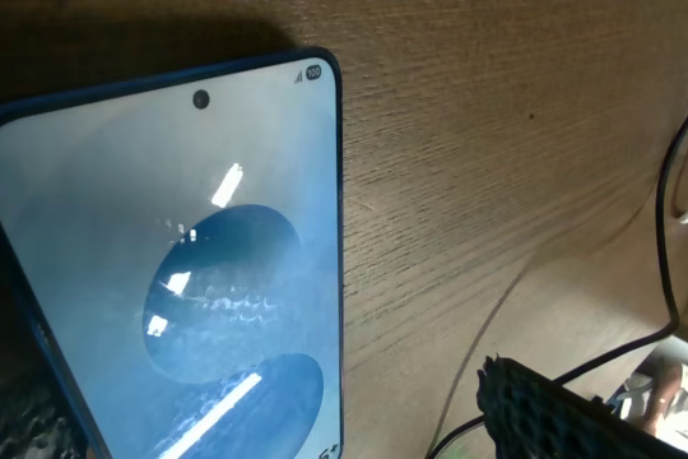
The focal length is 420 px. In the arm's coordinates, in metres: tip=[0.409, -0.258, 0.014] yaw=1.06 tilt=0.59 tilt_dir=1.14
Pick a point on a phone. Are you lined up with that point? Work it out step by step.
Phone: pixel (153, 182)
Where the gripper would land: (261, 341)
Offset right in the picture ~ -0.023 m
Offset up in the picture ~ 0.047 m
Picture right, in the arm's axes = (cos(yaw), sin(yaw)) = (cos(1.06), sin(1.06)) = (0.489, 0.872)
Picture up, in the arm's axes = (-sin(yaw), cos(yaw)) = (-0.872, 0.489)
Move = offset right * picture right + offset up * picture up = -0.023 * (0.489, 0.872) + 0.047 * (-0.872, 0.489) = (-0.052, 0.003) m
New position = tip + move = (0.409, -0.258) + (-0.052, 0.003) = (0.357, -0.255) m
Distance to move = sqrt((-0.052)**2 + 0.003**2) = 0.052 m
Lined up (within 0.02 m)? 0.052 >= 0.02, so no
